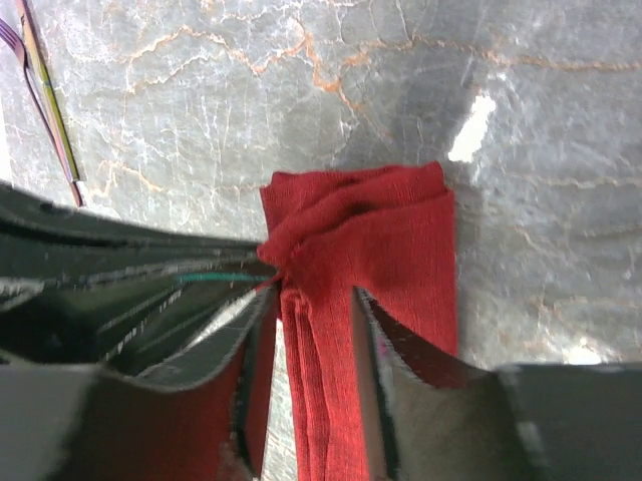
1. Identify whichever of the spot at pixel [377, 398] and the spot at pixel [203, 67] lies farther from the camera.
The spot at pixel [203, 67] is deeper.
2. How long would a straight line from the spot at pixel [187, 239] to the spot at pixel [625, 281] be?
I get 6 inches.
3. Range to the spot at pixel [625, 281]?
5 inches, roughly.
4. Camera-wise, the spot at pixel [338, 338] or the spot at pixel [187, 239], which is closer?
That's the spot at pixel [187, 239].
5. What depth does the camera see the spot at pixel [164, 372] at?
It's about 3 inches away.
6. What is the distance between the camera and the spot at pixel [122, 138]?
It's roughly 12 inches from the lens.
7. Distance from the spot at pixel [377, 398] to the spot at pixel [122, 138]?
It comes to 12 inches.
